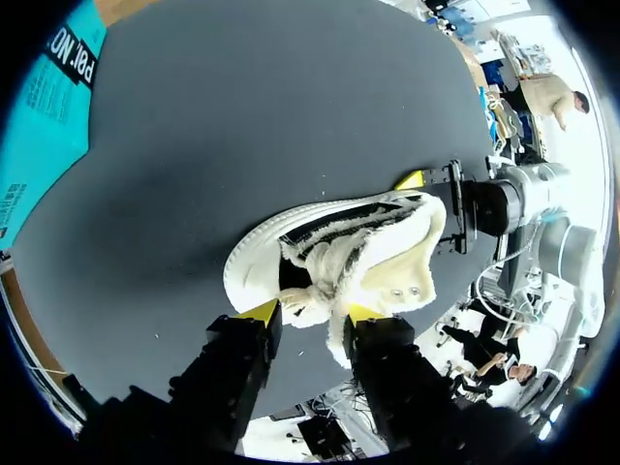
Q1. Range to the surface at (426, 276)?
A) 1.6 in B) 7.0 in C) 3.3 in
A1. B

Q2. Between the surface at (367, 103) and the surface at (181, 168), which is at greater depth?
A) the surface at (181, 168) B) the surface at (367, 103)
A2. B

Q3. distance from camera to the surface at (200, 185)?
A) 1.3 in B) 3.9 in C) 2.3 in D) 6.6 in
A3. D

